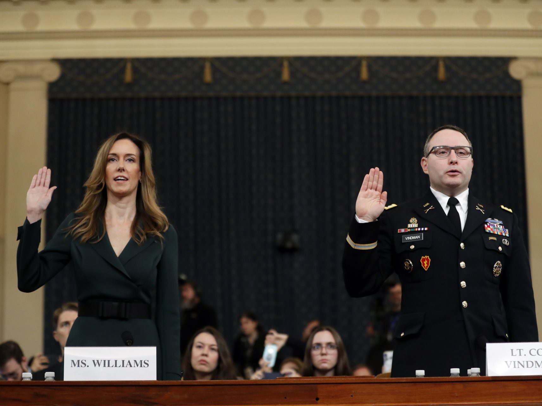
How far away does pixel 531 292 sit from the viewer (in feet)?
18.1

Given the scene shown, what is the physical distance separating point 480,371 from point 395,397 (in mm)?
1248

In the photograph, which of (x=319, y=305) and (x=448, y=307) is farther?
(x=319, y=305)

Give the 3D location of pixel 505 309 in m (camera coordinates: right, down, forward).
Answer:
(0.82, 0.37, 5.55)

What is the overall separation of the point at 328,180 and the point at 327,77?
123 centimetres

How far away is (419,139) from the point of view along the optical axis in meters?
18.8

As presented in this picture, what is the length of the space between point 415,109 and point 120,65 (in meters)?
3.54

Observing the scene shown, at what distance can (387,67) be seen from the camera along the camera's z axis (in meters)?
18.8

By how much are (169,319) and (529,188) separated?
13.5 metres

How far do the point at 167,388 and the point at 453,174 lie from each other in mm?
1887

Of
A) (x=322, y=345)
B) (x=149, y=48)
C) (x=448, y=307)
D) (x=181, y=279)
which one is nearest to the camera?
(x=448, y=307)

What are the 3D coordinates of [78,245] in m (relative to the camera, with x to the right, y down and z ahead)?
(-0.66, 0.14, 5.44)

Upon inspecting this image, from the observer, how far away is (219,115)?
18878 mm

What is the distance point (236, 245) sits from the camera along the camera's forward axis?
18518 mm

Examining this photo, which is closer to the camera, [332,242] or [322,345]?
[322,345]

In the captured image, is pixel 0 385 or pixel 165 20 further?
pixel 165 20

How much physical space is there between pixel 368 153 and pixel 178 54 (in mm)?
2535

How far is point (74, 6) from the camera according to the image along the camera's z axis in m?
18.9

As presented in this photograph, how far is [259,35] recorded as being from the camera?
1867 cm

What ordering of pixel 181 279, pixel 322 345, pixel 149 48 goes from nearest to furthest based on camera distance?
pixel 322 345 < pixel 181 279 < pixel 149 48

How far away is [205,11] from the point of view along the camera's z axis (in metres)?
18.8

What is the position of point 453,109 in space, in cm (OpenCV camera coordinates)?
(217, -111, 1882)

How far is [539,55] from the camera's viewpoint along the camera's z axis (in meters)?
18.7
